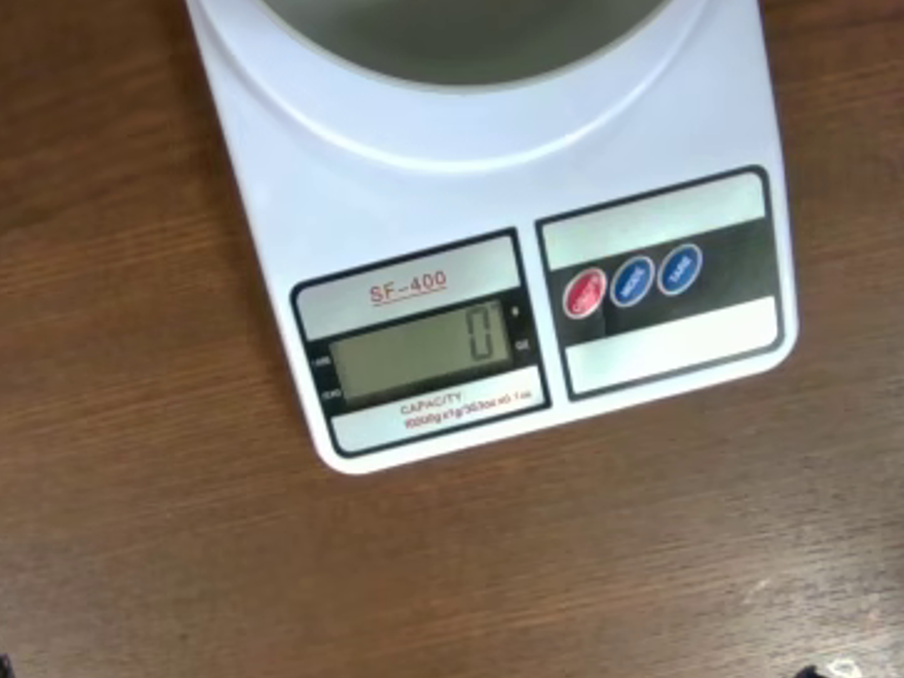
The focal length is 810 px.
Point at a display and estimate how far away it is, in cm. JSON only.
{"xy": [437, 347], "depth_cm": 24.3}
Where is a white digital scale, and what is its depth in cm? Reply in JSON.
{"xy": [501, 128], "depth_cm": 21.6}
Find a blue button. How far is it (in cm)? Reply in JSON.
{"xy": [686, 260], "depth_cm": 23.8}
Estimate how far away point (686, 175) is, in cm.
23.1
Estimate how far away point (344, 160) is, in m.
0.23
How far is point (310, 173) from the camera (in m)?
0.23
